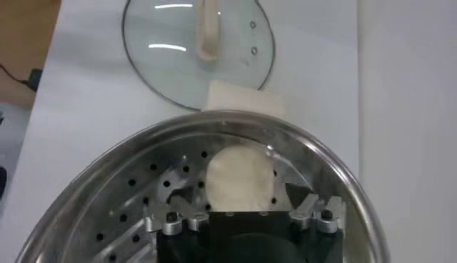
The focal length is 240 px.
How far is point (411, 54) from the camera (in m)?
0.429
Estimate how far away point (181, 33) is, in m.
0.432
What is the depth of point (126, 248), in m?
0.222
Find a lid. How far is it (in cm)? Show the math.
Pixel: (166, 41)
Edges: (128, 54), (273, 54)
Apparent size = 273 - 128 = 145 px
Actual size: about 27.4 cm
Distance from the camera = focal length * actual size / apparent size = 240 * 27.4 / 145 = 45.4 cm
